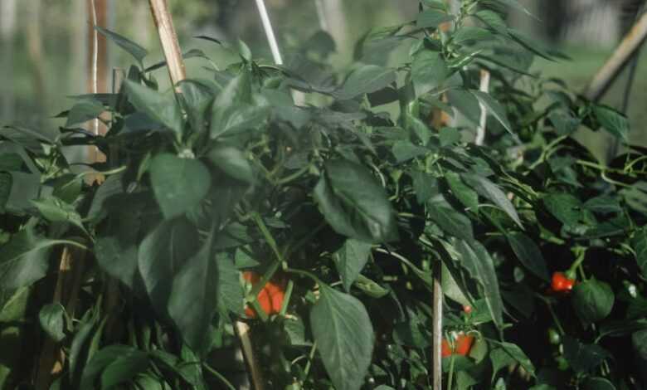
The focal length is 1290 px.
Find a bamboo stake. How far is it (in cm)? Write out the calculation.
Pixel: (483, 109)
Edges: (479, 145), (485, 70)
Size in pixels = sqrt((485 - 479)^2 + (145 - 70)^2) = 75 px
Real size: about 12.2 cm
Depth = focal length * real size / size in pixels = 1290 * 12.2 / 75 = 209.8 cm
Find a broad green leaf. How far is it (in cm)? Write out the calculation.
Pixel: (196, 297)
Edges: (190, 347), (211, 231)
Size in pixels = sqrt((211 - 190)^2 + (347 - 231)^2) = 118 px
Real size: about 11.3 cm
Depth = focal length * real size / size in pixels = 1290 * 11.3 / 118 = 123.5 cm
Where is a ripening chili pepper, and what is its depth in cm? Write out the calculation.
Pixel: (266, 294)
Edges: (253, 271), (276, 314)
Size in pixels = sqrt((276 - 253)^2 + (314 - 271)^2) = 49 px
Real size: about 5.9 cm
Depth = focal length * real size / size in pixels = 1290 * 5.9 / 49 = 155.3 cm
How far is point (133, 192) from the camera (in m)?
1.345
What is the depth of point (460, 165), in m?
1.467
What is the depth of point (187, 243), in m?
1.299
